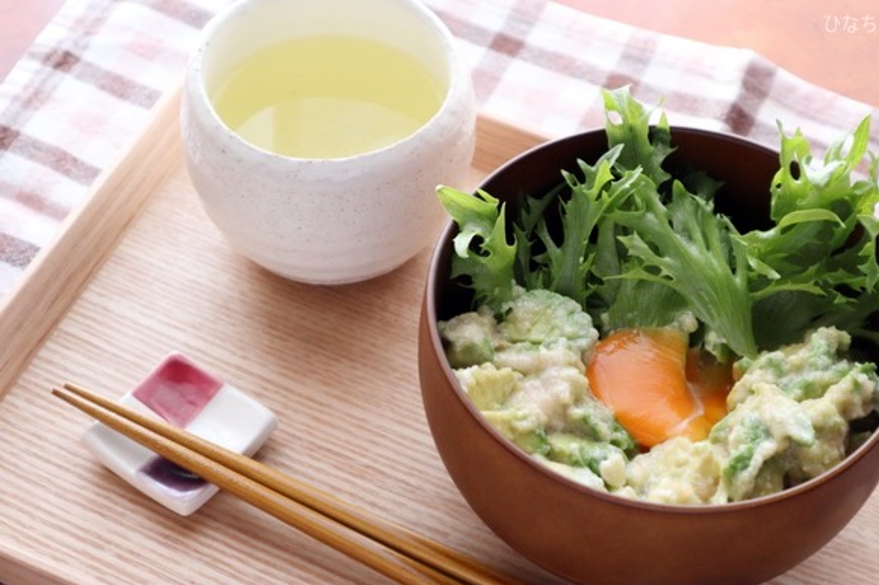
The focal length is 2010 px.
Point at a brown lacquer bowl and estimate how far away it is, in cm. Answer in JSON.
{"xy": [624, 523], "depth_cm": 49.8}
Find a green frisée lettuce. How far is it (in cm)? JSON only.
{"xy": [687, 244], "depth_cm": 54.7}
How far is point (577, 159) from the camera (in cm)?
56.6
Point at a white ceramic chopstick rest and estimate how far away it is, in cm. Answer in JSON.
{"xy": [191, 414], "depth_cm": 57.9}
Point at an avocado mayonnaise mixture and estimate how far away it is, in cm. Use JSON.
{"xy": [675, 470], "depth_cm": 51.4}
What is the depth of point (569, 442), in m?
0.518
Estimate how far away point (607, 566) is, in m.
0.514
